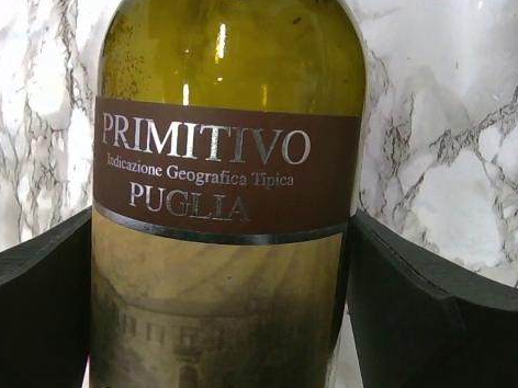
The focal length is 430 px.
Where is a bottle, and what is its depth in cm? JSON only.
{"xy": [232, 93], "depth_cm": 9.1}
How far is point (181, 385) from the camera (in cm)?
9.6
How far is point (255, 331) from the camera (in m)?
0.096
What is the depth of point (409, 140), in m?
0.233
